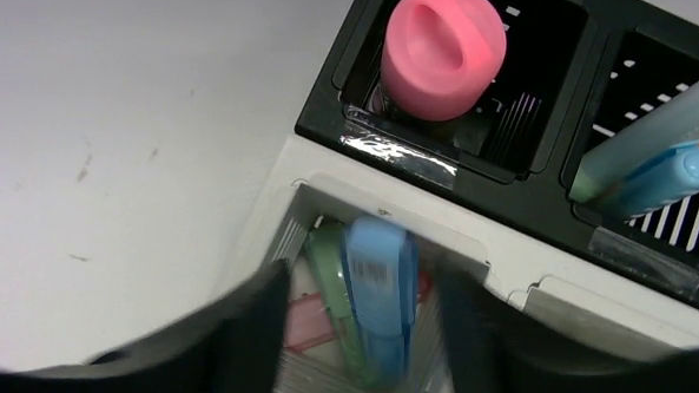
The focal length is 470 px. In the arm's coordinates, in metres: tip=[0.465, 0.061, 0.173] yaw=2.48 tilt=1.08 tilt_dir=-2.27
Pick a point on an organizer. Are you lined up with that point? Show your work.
Organizer: pixel (567, 87)
Going straight down, the gripper lands at: (355, 288)
Offset right in the picture ≈ 0.078 m
Offset up in the picture ≈ 0.069 m
Picture right, in the arm's axes = (cos(yaw), sin(yaw)) = (cos(2.48), sin(2.48)) = (-0.789, 0.614)
Picture up, in the arm's axes = (-sin(yaw), cos(yaw)) = (-0.614, -0.789)
Move = offset right × picture right + offset up × picture up = 0.078 × (-0.789, 0.614) + 0.069 × (-0.614, -0.789) = (-0.104, -0.007) m
New position = tip + move = (0.465, 0.061) + (-0.104, -0.007) = (0.361, 0.054) m
Length of the move = √((-0.104)² + (-0.007)²) = 0.104 m
Lined up (within 0.02 m)? 0.104 ≥ 0.02, so no
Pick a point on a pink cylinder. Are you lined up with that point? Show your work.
Pink cylinder: pixel (443, 51)
Going straight down, the gripper lands at: (355, 288)
Offset right in the picture ≈ 0.026 m
Offset up in the picture ≈ 0.069 m
Picture right, in the arm's axes = (cos(yaw), sin(yaw)) = (cos(2.48), sin(2.48)) = (-0.789, 0.614)
Picture up, in the arm's axes = (-sin(yaw), cos(yaw)) = (-0.614, -0.789)
Move = offset right × picture right + offset up × picture up = 0.026 × (-0.789, 0.614) + 0.069 × (-0.614, -0.789) = (-0.063, -0.038) m
New position = tip + move = (0.465, 0.061) + (-0.063, -0.038) = (0.402, 0.023) m
Length of the move = √((-0.063)² + (-0.038)²) = 0.074 m
Lined up (within 0.02 m)? 0.074 ≥ 0.02, so no
